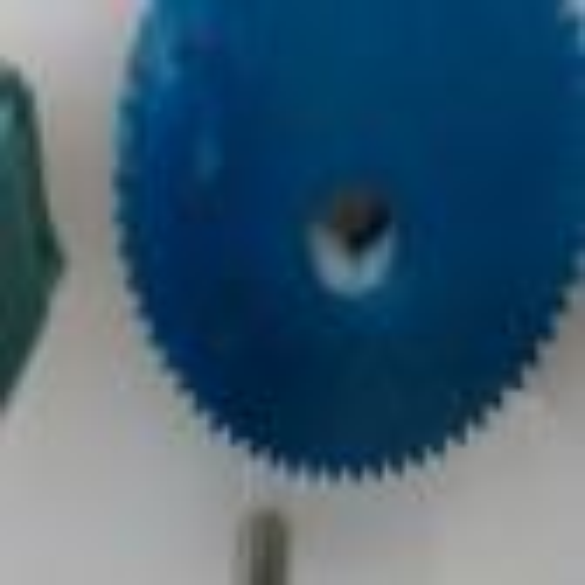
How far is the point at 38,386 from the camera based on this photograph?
0.346 metres

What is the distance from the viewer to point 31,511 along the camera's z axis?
0.377 meters

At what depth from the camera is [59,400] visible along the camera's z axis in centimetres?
34.8

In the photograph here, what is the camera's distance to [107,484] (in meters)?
0.368

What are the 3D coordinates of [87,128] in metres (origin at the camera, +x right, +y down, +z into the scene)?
(-0.125, -0.098, 0.295)

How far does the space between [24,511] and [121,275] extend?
223 mm

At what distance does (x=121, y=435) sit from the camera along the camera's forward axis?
14.04 inches

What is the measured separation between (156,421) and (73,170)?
0.176 m

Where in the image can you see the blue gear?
(330,226)

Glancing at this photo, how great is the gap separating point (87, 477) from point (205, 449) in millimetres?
97

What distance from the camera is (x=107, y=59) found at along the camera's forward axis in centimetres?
28.4

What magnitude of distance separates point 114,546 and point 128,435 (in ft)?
0.355

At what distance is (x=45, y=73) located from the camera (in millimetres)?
286

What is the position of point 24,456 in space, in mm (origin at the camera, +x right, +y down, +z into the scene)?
(-206, 124, 365)

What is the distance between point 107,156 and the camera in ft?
0.988
